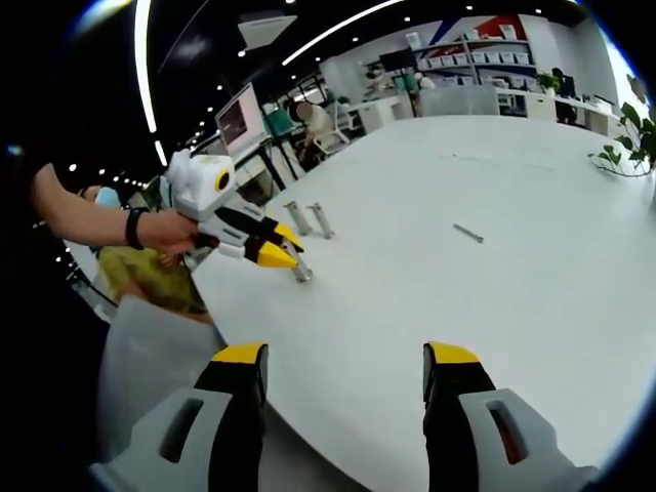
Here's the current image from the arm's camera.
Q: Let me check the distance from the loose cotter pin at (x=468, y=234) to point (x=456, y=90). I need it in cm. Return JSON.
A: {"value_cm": 99.2}
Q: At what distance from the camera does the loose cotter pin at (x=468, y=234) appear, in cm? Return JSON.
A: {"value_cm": 24.8}
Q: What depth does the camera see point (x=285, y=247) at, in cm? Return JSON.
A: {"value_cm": 26.0}
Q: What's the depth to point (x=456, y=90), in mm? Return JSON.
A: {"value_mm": 732}
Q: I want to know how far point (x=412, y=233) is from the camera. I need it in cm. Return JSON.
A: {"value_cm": 29.3}
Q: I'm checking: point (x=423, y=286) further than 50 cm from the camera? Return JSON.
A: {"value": false}
